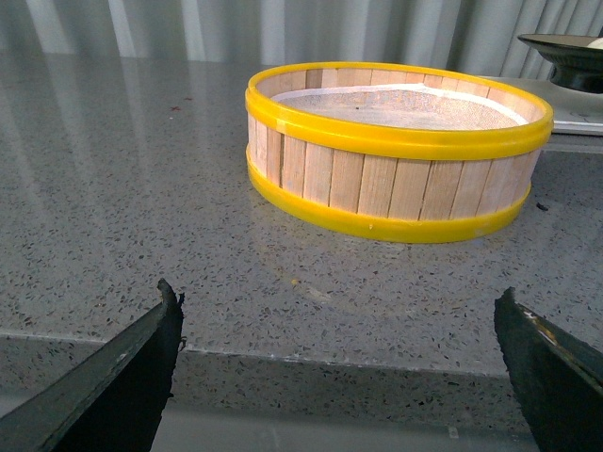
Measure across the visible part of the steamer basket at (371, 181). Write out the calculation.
Physical size ≈ 18.5 cm
Edges: (248, 136), (533, 168)
Size in the image = sqrt((533 - 248)^2 + (168 - 136)^2) = 287 px
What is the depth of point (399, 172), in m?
0.203
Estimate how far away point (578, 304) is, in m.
0.186
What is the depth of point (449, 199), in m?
0.212
